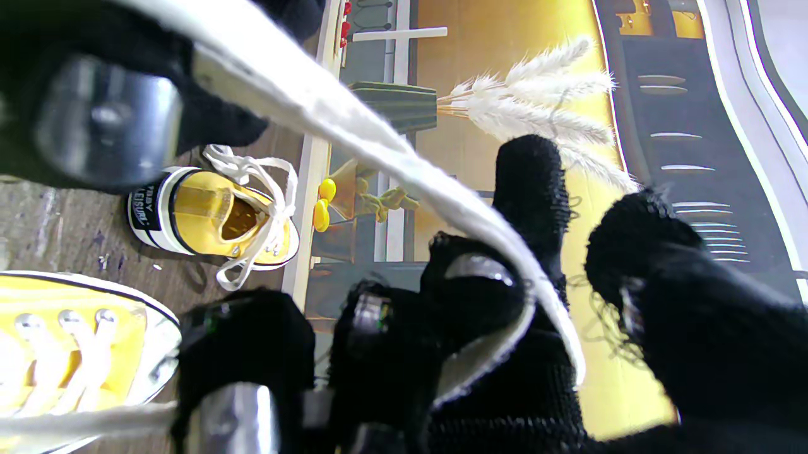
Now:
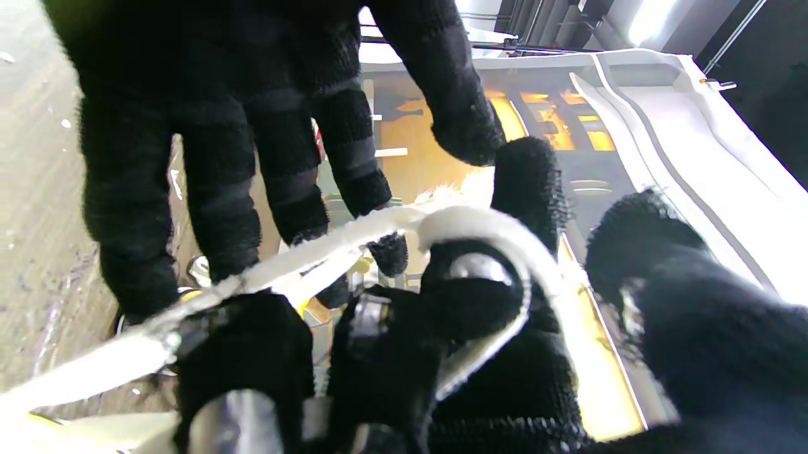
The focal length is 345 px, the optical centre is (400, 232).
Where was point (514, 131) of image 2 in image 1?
[578, 12]
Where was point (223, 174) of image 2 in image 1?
moved
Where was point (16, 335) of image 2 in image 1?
[14, 196]
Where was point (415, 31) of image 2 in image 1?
out of view
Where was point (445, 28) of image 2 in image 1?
out of view
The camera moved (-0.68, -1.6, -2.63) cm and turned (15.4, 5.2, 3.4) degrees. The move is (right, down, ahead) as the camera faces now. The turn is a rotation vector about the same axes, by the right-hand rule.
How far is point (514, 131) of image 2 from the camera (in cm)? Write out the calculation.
Same point in image 1: (578, 12)
Lens distortion: small
Corrected for the turn = (578, 12) rotated by (-15.4, -5.2, -3.4) degrees = (513, 124)
Parallax in y = 124 - 131 = -7 px, too small to triangulate
Depth by eye: about 76.2 cm
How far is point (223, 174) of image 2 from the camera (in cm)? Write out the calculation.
Same point in image 1: it moved, so can't triangulate
Depth by eye: about 10.1 cm
